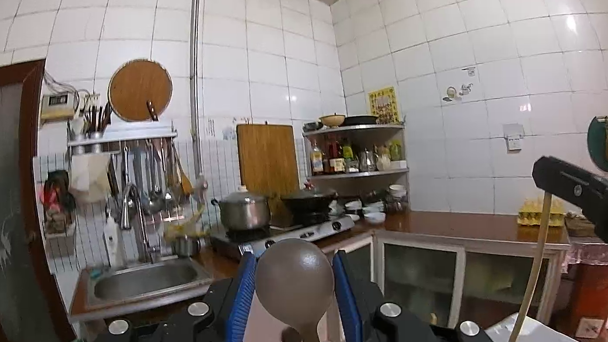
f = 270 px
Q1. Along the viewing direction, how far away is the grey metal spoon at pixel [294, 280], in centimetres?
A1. about 11.2 centimetres

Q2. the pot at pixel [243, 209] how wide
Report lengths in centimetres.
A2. about 23.9 centimetres

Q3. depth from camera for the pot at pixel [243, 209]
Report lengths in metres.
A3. about 1.210 metres

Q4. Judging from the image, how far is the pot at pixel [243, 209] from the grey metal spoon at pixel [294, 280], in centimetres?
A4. about 112.1 centimetres

